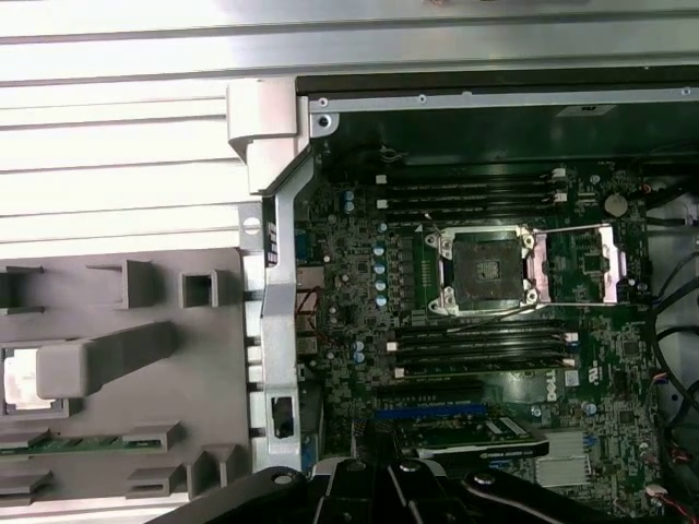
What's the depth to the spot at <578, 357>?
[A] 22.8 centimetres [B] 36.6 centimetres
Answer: [B]
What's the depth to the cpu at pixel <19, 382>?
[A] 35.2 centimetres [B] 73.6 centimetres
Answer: [A]
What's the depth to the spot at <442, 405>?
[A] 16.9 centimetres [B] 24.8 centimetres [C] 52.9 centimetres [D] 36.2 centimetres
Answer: [D]
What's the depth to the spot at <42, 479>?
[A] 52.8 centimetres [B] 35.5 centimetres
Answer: [B]
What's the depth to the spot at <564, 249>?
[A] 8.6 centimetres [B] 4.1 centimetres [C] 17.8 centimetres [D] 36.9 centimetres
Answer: [D]
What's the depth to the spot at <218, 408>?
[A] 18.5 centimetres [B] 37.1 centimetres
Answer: [B]
